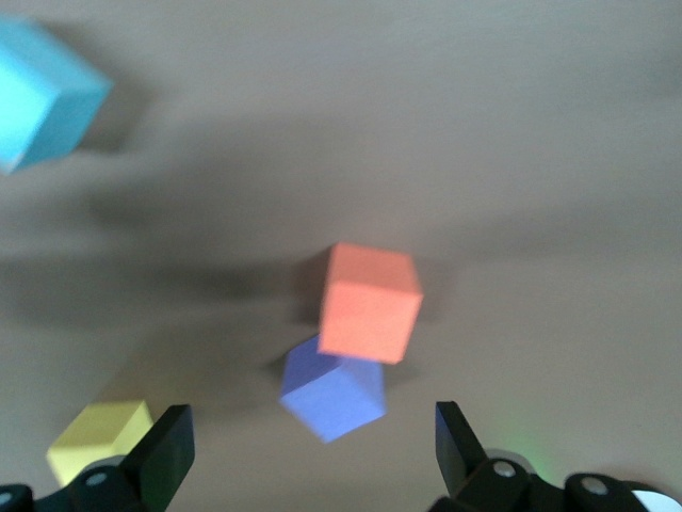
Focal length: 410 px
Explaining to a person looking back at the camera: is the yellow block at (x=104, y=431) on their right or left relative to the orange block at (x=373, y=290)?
right

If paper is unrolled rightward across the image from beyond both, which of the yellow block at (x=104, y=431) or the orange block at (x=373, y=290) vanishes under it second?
the orange block

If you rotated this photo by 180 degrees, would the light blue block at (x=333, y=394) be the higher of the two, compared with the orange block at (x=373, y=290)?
yes

